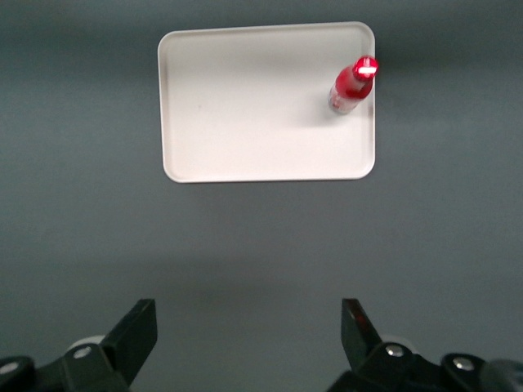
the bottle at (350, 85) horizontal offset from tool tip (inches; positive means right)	4.7
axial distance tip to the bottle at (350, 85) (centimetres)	28.0
